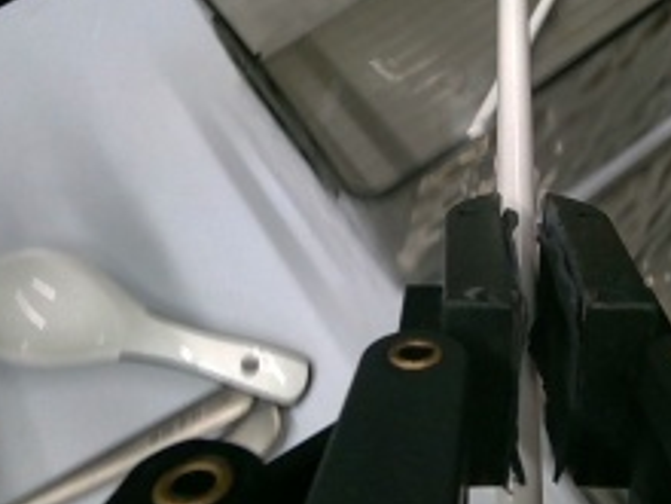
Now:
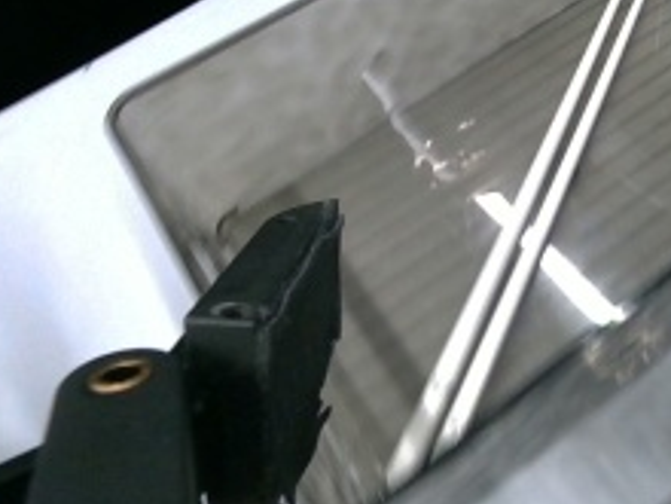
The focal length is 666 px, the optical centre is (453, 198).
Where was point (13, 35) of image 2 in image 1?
out of view
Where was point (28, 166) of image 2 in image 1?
[65, 32]
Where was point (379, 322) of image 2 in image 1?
[388, 135]
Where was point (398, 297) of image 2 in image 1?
[403, 116]
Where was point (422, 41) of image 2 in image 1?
out of view
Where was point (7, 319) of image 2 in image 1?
[58, 151]
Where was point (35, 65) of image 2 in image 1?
out of view
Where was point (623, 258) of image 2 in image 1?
hidden
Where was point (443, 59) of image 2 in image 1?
out of view
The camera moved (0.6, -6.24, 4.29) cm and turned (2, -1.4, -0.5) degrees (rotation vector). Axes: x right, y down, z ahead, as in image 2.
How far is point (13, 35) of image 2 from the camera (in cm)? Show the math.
In image 1: out of view, so can't triangulate
Depth ≈ 37.5 cm
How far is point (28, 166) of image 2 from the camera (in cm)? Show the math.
In image 1: (65, 32)
Lens distortion: small
Corrected for the turn = (65, 32) rotated by (-2, 1.4, 0.5) degrees = (91, 55)
Disparity in y = 55 − 166 = -111 px
Pixels from centre = 55 − 198 = -143 px
Depth = (focal length × move down − pixels from centre × move ahead) / disparity = (666 × (-6.24) − (-143) × 4.29) / (-111) = (-4155.84 − (-613.47)) / (-111) = -3542.37 / (-111) = 31.9 cm
